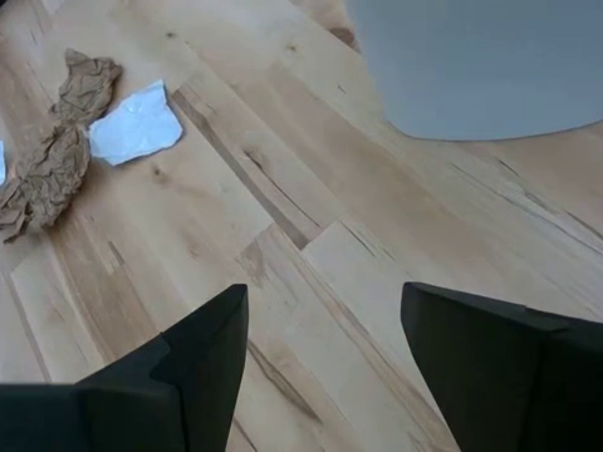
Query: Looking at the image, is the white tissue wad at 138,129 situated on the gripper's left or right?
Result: That's left.
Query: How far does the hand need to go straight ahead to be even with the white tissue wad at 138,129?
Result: Something like 27.4 centimeters.
